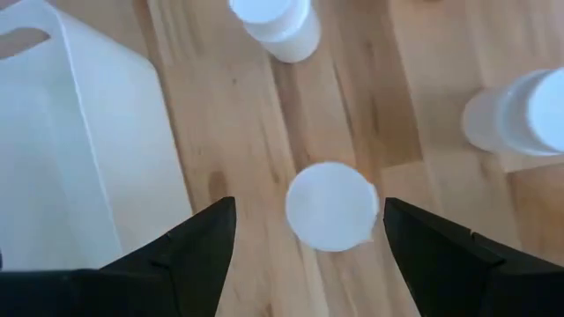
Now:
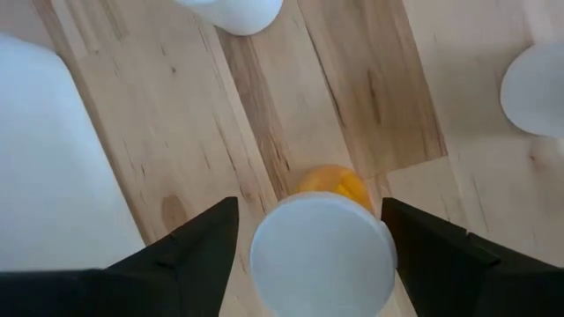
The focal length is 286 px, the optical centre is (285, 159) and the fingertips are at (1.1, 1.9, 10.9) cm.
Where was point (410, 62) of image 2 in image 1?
[402, 93]
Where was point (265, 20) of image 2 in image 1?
[304, 55]
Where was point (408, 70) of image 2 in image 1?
[401, 99]
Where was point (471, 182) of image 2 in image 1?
[439, 182]
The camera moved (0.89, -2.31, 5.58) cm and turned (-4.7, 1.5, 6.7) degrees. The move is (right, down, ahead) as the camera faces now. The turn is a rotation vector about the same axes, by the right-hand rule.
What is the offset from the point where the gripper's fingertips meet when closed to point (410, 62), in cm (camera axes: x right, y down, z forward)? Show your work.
In image 1: (402, 93)
Lens distortion: small
Without the rotation = (402, 93) rotated by (4.7, -1.5, -6.7) degrees = (386, 56)
Parallax in x = 386 - 410 = -24 px
Pixels from centre = 386 - 285 = 101 px
Depth = (focal length * move right - pixels from centre * move ahead) / parallax = (286 * 0.89 - 101 * 5.58) / (-24) = (254.54 - 563.58) / (-24) = -309.04 / (-24) = 12.9 cm
Right of the camera = (x - centre x) * depth / focal length = (410 - 285) * 12.9 / 286 = 5.6 cm
Down from the camera = (y - centre y) * depth / focal length = (62 - 159) * 12.9 / 286 = -4.4 cm
From the fingertips = (right, down, depth) - fingertips = (5.6, -4.4, 12.9) - (1.1, 1.9, 10.9) = (4.5, -6.3, 2.0) cm
Between the fingers? no
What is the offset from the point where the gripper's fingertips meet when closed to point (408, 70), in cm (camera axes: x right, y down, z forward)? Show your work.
In image 1: (401, 99)
Lens distortion: small
Without the rotation = (401, 99) rotated by (4.7, -1.5, -6.7) degrees = (386, 62)
Parallax in x = 386 - 408 = -22 px
Pixels from centre = 386 - 285 = 101 px
Depth = (focal length * move right - pixels from centre * move ahead) / parallax = (286 * 0.89 - 101 * 5.58) / (-22) = (254.54 - 563.58) / (-22) = -309.04 / (-22) = 14.0 cm
Right of the camera = (x - centre x) * depth / focal length = (408 - 285) * 14.0 / 286 = 6.0 cm
Down from the camera = (y - centre y) * depth / focal length = (70 - 159) * 14.0 / 286 = -4.4 cm
From the fingertips = (right, down, depth) - fingertips = (6.0, -4.4, 14.0) - (1.1, 1.9, 10.9) = (4.9, -6.3, 3.1) cm
Between the fingers? no
